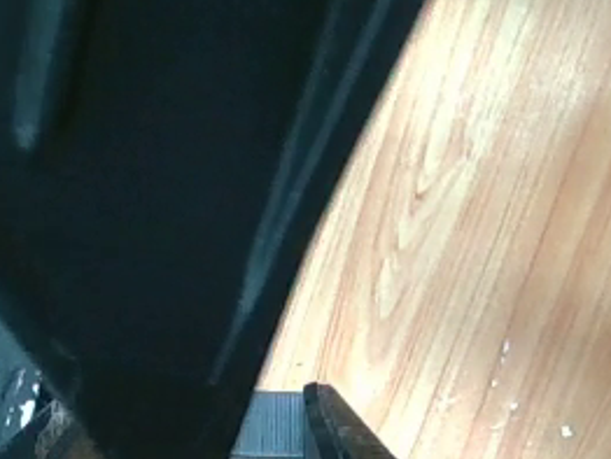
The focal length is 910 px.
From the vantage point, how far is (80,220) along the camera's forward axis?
72 mm

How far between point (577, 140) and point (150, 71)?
191 millimetres

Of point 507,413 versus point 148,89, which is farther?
point 507,413

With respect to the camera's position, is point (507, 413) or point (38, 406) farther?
point (38, 406)

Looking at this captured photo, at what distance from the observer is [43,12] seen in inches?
2.52

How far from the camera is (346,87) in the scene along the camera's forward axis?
0.069m

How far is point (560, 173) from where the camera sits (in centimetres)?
24.1

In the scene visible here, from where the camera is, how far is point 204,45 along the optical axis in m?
0.067

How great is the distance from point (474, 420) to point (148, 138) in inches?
7.40

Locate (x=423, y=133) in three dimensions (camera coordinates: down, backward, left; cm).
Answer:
(-2.7, -26.2, -3.3)

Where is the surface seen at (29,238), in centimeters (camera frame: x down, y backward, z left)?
(0.1, -7.2, 2.2)

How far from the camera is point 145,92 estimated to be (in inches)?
2.68

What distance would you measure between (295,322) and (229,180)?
7.97 inches

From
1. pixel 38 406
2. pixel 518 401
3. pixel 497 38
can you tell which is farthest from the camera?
pixel 38 406

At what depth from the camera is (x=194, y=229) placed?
74mm

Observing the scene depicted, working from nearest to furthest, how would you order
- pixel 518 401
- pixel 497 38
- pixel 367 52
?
pixel 367 52, pixel 518 401, pixel 497 38

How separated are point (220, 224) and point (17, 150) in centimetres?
1.7

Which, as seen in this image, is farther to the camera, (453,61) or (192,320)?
(453,61)

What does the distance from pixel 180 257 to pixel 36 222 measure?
0.040ft

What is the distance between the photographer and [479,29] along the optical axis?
0.260m

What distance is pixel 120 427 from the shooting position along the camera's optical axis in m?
0.081

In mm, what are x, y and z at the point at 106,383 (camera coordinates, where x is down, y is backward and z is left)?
(14, -79, 18)

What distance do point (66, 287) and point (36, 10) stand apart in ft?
0.075
